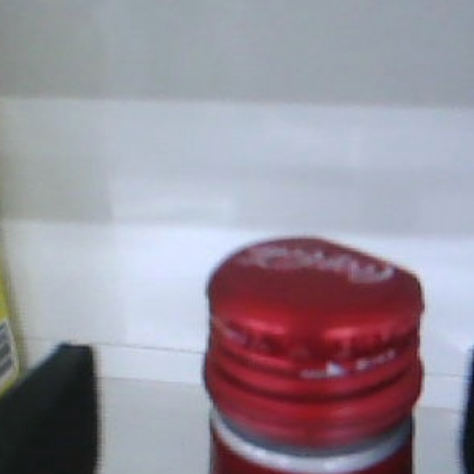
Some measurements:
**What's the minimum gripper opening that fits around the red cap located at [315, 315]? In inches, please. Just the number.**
1.0

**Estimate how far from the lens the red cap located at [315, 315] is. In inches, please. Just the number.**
3.4

